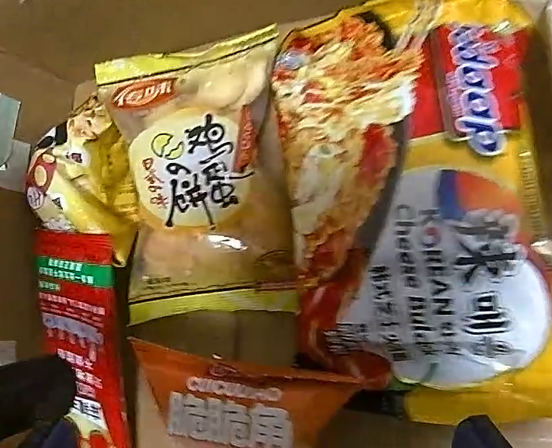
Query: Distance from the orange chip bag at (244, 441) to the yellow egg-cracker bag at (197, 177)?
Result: 0.100 metres
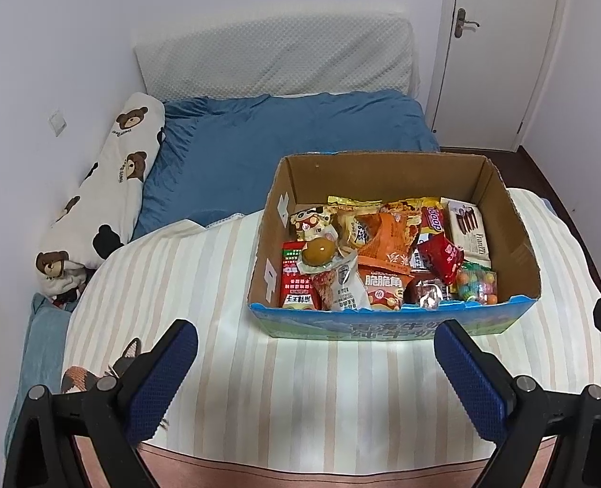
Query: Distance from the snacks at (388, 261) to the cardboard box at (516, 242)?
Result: 0.177 metres
